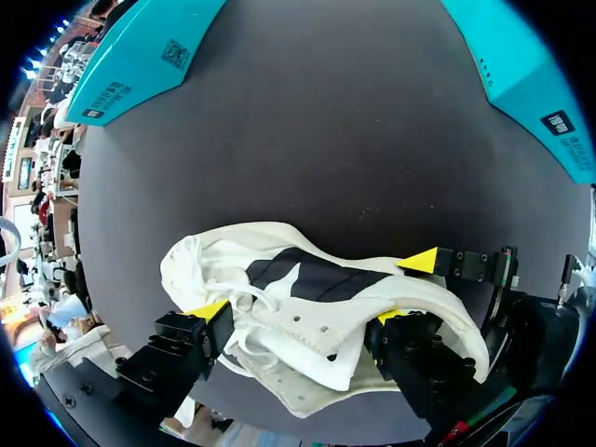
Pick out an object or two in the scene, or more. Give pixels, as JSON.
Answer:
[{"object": "dark insole", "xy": [312, 277]}]

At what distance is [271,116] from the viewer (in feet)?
0.570

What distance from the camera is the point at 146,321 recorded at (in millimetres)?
274

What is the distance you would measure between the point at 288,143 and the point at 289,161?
0.058ft

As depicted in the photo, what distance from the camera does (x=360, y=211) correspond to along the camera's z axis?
16.7 cm

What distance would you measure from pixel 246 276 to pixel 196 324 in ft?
0.196

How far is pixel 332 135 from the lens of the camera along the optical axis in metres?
0.164

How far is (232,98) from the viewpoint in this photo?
7.10 inches

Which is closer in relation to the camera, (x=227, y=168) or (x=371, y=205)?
(x=371, y=205)

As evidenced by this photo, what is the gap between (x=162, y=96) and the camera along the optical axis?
20.5 centimetres

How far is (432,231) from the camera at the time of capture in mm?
152

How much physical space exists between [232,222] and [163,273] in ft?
0.288

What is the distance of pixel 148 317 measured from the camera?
26.8cm

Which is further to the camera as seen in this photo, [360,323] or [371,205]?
[371,205]

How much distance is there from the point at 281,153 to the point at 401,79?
5.98 inches

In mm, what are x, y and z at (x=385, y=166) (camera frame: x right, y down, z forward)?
(79, -55, 156)

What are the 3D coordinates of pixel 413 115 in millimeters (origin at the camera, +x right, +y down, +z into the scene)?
(112, -107, 142)

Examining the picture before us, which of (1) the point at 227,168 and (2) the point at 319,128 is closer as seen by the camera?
(2) the point at 319,128
